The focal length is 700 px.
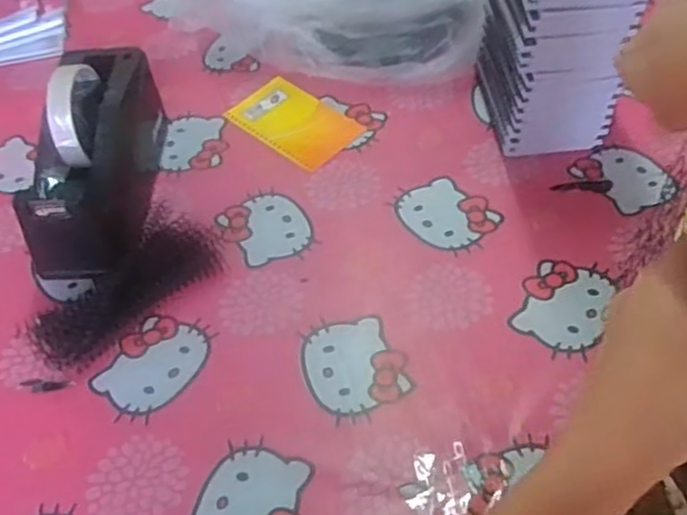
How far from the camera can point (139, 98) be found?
0.641m

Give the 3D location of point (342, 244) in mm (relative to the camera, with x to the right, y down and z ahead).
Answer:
(-1, -11, 598)

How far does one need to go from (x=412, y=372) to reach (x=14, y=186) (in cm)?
43.6

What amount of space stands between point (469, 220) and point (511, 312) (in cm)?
9.9

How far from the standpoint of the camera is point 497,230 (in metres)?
0.593

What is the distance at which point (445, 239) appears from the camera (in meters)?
0.592

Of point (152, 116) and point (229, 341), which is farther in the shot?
point (152, 116)

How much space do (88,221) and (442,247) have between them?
0.941ft

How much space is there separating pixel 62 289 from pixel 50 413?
117 mm

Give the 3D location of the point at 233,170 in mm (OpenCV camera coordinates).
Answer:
(-106, -84, 669)

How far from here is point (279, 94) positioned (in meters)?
0.733

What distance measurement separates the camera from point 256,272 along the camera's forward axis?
1.921 ft

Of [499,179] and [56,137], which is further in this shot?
[499,179]

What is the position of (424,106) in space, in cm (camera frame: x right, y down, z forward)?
(8.2, -15.2, 70.3)

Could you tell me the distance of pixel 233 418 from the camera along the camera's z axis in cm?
49.9

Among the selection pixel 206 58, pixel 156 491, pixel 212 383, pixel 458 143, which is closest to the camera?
pixel 156 491

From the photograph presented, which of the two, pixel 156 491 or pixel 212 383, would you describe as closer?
pixel 156 491

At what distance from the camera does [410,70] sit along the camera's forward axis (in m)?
0.721

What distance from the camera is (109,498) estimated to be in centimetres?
47.0

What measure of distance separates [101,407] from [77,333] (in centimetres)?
6.8

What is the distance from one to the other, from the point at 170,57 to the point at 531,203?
0.439m

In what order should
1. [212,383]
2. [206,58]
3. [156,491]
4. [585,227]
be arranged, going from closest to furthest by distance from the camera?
[156,491], [212,383], [585,227], [206,58]

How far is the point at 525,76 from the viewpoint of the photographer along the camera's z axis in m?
0.588
